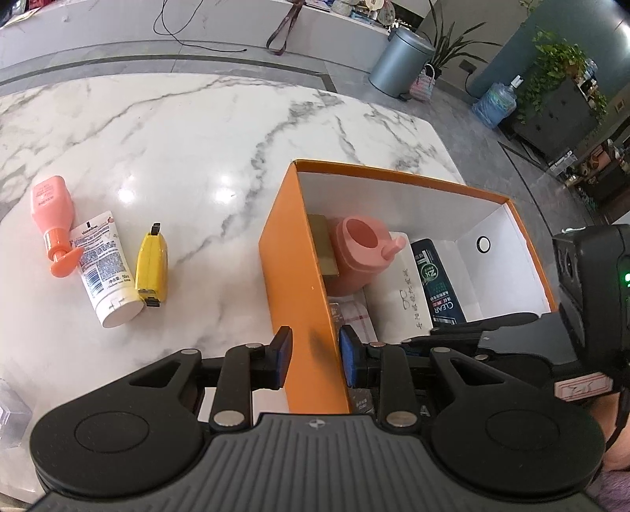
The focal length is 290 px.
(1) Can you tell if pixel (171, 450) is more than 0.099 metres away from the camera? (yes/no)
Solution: No
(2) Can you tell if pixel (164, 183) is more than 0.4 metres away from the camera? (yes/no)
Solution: No
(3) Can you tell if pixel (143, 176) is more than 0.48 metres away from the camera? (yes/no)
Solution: No
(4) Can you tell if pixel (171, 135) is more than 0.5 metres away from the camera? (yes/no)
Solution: No
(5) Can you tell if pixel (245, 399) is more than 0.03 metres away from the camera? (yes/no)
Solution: Yes
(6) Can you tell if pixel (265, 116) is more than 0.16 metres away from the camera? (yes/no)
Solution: Yes
